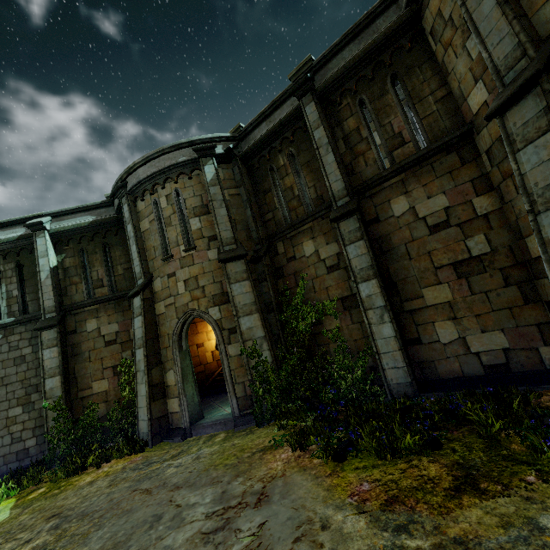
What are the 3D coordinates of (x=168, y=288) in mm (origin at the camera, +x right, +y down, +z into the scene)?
(-3986, 500, 10328)

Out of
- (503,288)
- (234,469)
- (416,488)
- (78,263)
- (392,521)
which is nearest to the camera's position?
(392,521)

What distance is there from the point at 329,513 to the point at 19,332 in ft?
45.5

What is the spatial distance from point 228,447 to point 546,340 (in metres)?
7.66

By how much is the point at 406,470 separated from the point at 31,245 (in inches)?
624

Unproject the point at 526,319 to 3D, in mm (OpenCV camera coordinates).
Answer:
(5320, 937, 5820)

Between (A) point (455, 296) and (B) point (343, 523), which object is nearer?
(B) point (343, 523)

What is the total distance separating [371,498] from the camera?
3725 mm

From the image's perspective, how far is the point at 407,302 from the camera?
7.30 m

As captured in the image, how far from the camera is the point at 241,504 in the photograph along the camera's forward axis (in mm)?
4398

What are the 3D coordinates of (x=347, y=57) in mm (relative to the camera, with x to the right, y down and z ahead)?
(2216, -6647, 8391)

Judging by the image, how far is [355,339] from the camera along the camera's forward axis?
8141 mm

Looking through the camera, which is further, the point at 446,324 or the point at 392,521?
the point at 446,324

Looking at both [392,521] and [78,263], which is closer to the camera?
[392,521]

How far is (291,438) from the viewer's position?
5992mm

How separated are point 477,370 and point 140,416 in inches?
402

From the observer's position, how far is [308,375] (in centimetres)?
873

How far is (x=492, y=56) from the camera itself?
5211 millimetres

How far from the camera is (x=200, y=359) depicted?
16625 mm

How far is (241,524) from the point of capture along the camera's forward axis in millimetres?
3943

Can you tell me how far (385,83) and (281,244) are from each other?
5.70 metres

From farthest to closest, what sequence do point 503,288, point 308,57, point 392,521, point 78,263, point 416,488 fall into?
1. point 78,263
2. point 308,57
3. point 503,288
4. point 416,488
5. point 392,521

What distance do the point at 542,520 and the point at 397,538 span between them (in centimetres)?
142
